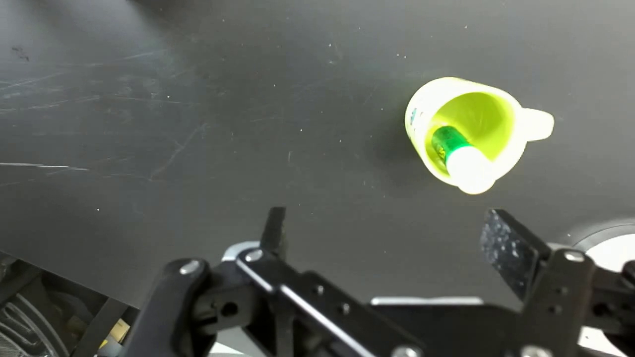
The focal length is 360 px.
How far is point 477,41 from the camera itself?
0.365 meters

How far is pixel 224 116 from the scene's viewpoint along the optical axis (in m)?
0.411

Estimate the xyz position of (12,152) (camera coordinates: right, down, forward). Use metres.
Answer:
(-0.377, -0.035, 0.447)

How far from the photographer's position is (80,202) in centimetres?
46.5

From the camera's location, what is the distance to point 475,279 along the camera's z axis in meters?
0.462

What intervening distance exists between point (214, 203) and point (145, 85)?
0.156 meters

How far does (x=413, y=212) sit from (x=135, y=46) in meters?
0.364

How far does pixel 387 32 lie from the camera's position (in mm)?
369

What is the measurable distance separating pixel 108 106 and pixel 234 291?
0.392 meters

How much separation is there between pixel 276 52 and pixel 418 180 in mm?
212

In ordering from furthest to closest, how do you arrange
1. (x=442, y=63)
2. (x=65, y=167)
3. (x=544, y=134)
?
1. (x=65, y=167)
2. (x=442, y=63)
3. (x=544, y=134)

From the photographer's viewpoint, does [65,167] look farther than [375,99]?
Yes

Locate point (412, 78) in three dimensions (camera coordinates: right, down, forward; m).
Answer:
(0.098, -0.107, 0.382)

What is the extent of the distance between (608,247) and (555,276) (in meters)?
0.411

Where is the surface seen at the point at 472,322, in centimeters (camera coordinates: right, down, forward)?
(3.8, 3.5, 8.9)

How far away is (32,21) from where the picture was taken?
39.0cm

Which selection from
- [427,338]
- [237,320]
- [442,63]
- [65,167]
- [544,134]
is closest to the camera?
[427,338]

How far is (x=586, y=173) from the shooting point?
404mm

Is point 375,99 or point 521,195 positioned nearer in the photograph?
point 375,99

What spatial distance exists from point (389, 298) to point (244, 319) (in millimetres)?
400

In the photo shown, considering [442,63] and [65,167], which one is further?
[65,167]

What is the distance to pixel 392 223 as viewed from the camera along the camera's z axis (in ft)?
1.455

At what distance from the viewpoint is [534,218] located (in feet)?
1.403
